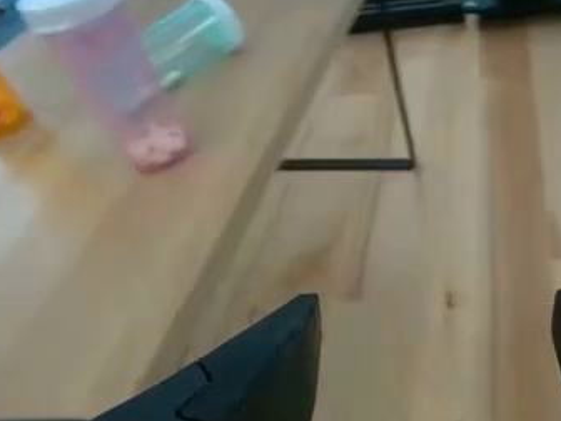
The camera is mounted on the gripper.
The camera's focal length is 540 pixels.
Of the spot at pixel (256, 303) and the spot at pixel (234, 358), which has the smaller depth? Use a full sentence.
When the spot at pixel (256, 303) and the spot at pixel (234, 358) are compared by distance to the camera, the closer is the spot at pixel (234, 358).
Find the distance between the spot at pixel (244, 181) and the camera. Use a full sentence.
Looking through the camera, the spot at pixel (244, 181) is about 18.8 cm away.
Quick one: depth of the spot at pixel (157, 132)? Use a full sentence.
Relative to the camera, the spot at pixel (157, 132) sits at a depth of 20.0 cm.
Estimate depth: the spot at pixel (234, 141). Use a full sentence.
The distance between the lens and the spot at pixel (234, 141) is 20.7 cm.
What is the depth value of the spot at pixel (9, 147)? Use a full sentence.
The camera sees the spot at pixel (9, 147) at a depth of 25.1 cm.
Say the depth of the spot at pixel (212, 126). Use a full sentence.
From the viewpoint of this photo, the spot at pixel (212, 126) is 21.9 cm away.
